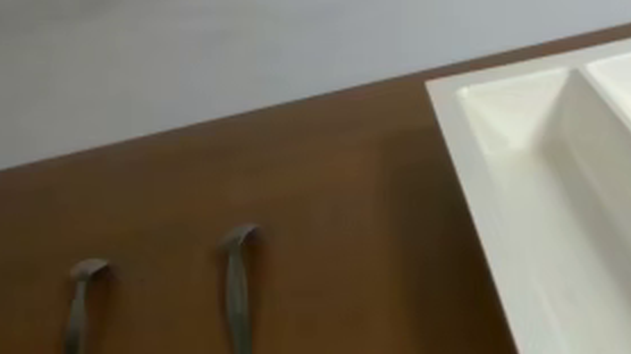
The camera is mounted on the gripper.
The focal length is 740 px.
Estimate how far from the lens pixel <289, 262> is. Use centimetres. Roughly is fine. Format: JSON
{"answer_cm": 43}
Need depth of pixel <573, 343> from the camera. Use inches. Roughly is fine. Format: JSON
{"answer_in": 13}
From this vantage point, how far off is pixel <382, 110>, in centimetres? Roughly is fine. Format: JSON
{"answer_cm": 57}
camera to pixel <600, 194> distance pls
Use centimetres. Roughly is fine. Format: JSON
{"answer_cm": 40}
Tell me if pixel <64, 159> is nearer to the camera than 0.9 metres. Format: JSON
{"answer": true}
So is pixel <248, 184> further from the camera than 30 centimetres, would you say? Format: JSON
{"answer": true}
